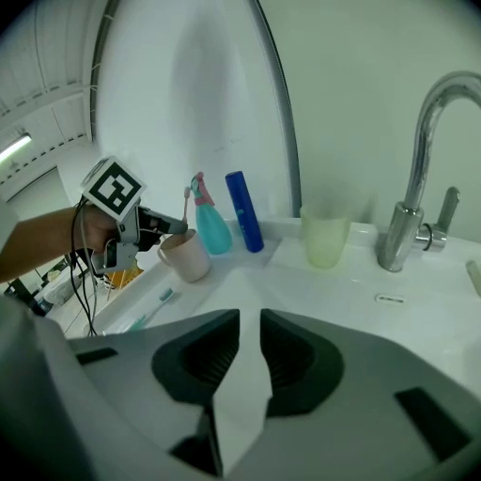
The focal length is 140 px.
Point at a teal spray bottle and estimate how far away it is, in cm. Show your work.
Pixel: (213, 231)
Endpoints: (190, 182), (223, 252)
Span in pixels = √((223 − 190)² + (252 − 182)²) = 77 px
Actual span ≈ 18.7 cm
Depth = focal length × actual span / span in pixels = 140 × 18.7 / 77 = 34.0 cm
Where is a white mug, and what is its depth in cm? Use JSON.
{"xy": [182, 253], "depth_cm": 25.4}
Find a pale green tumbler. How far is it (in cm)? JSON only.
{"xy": [324, 231], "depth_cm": 18.2}
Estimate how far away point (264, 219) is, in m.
0.336
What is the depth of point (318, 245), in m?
0.199
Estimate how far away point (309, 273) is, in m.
0.229
